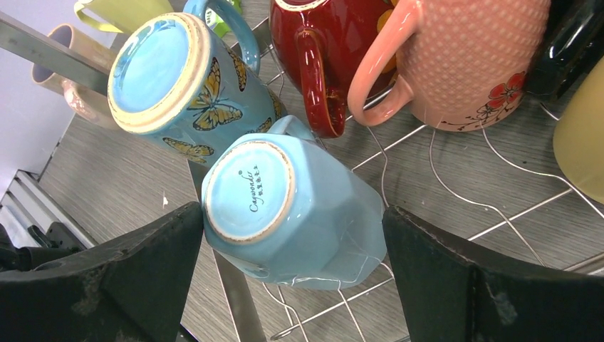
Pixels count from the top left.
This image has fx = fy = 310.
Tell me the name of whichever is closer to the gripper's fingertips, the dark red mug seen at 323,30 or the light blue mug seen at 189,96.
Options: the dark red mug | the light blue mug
the light blue mug

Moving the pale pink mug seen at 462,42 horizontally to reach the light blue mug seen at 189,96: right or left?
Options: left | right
left

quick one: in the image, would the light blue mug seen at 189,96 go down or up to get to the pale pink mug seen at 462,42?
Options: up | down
up

